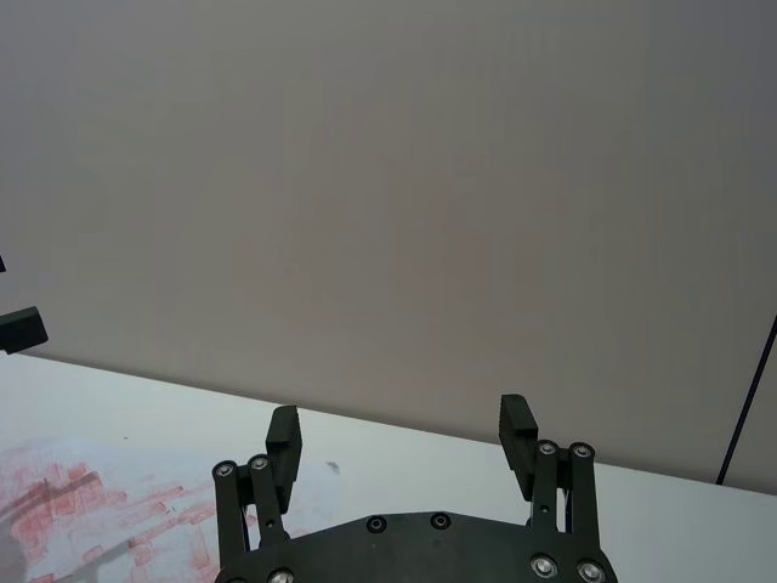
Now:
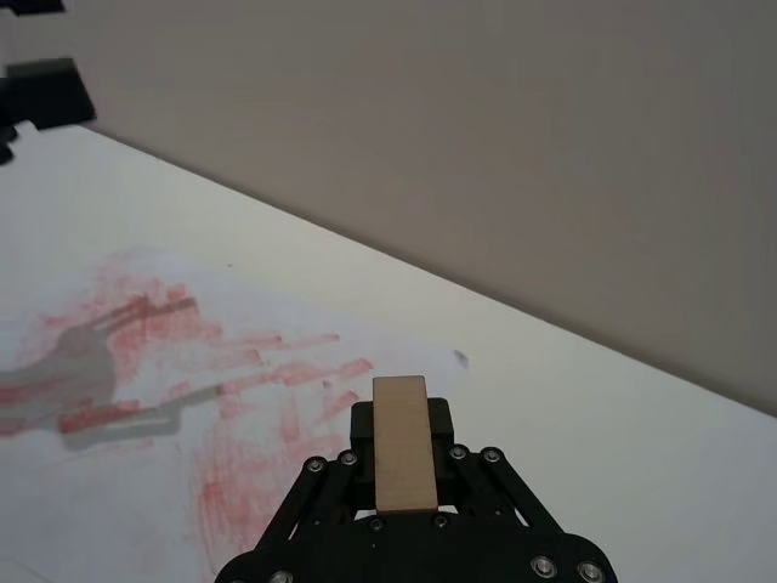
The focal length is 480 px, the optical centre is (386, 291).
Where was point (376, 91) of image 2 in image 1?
[236, 280]
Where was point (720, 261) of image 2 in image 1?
[485, 356]
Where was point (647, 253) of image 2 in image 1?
[443, 359]
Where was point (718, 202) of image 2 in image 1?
[469, 319]
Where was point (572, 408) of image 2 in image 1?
[421, 484]
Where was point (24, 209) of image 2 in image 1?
out of view
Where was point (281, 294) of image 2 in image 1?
[176, 452]
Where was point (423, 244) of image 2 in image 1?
[291, 387]
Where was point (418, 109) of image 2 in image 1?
[269, 289]
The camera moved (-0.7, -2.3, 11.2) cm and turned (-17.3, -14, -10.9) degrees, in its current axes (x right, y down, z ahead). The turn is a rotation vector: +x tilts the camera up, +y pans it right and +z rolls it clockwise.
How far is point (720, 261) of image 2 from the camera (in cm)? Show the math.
In image 1: (485, 356)
Lens distortion: small
Corrected for the turn = (485, 356) rotated by (17.3, 14, 10.9) degrees = (615, 241)
Parallax in x = 615 - 720 = -105 px
Pixels from centre = 615 - 386 = 229 px
Depth = (focal length × move right - pixels from centre × move ahead) / parallax = (480 × (-0.7) - 229 × 11.2) / (-105) = (-336 - 2564.8) / (-105) = -2900.8 / (-105) = 27.6 cm
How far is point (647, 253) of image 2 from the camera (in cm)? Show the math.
In image 1: (443, 359)
Lens distortion: small
Corrected for the turn = (443, 359) rotated by (17.3, 14, 10.9) degrees = (567, 235)
Parallax in x = 567 - 647 = -80 px
Pixels from centre = 567 - 386 = 181 px
Depth = (focal length × move right - pixels from centre × move ahead) / parallax = (480 × (-0.7) - 181 × 11.2) / (-80) = (-336 - 2027.2) / (-80) = -2363.2 / (-80) = 29.5 cm
